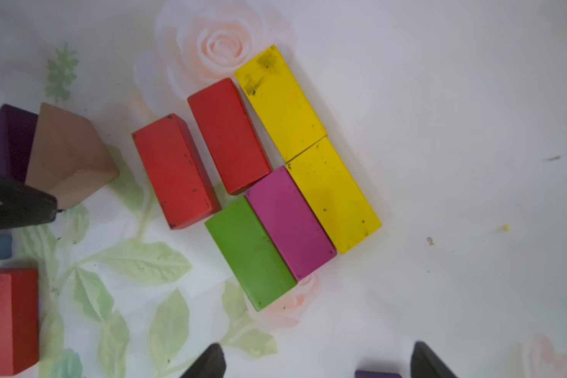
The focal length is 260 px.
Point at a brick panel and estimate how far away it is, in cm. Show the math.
Pixel: (265, 181)
Edge pixels: (263, 178), (318, 268)
Apparent span = √((318 − 263)² + (268 − 178)²) = 105 px
Real span ≈ 5.9 cm
Distance = focal length × real span ÷ apparent span = 260 × 5.9 ÷ 105 = 14.6 cm
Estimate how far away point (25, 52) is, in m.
0.174
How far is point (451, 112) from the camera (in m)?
0.166
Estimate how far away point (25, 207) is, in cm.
11.8
